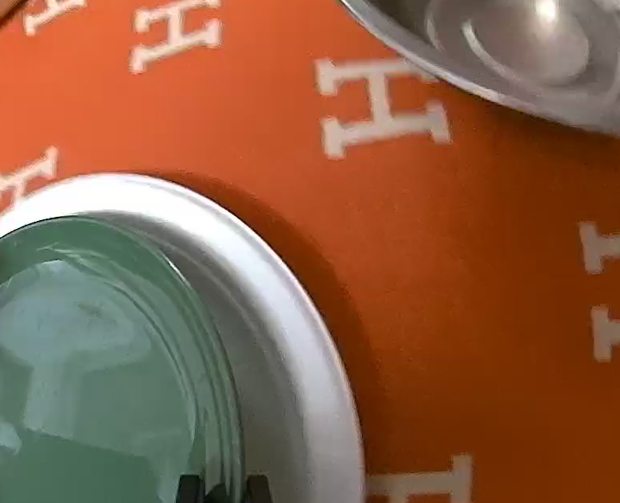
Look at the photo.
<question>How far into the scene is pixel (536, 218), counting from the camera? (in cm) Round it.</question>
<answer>Around 15 centimetres</answer>
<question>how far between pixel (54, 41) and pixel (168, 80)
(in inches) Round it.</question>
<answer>Around 4 inches</answer>
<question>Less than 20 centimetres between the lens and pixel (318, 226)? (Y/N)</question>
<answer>Y</answer>
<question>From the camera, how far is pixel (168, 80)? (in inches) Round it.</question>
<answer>Around 8 inches</answer>
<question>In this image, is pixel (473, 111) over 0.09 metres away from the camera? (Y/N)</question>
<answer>Y</answer>
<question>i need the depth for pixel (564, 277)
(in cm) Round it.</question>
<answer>Around 14 centimetres</answer>
